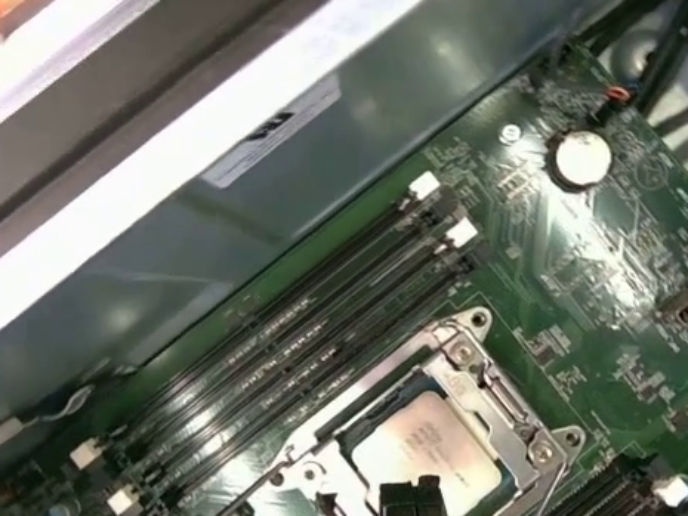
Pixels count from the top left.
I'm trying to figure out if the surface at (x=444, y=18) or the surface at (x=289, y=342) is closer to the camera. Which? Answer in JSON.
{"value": "surface at (x=444, y=18)"}
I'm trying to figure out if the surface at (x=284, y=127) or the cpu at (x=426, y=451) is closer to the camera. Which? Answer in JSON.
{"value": "surface at (x=284, y=127)"}
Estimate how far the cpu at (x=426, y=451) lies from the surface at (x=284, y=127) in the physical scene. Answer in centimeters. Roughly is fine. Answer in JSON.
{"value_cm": 14}
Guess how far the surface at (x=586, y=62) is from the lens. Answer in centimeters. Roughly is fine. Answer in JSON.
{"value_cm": 22}
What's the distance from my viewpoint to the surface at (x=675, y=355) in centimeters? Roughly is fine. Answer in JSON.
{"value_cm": 21}
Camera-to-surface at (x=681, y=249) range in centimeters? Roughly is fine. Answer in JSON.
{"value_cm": 21}
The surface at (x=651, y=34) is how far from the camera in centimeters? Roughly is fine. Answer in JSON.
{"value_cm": 23}
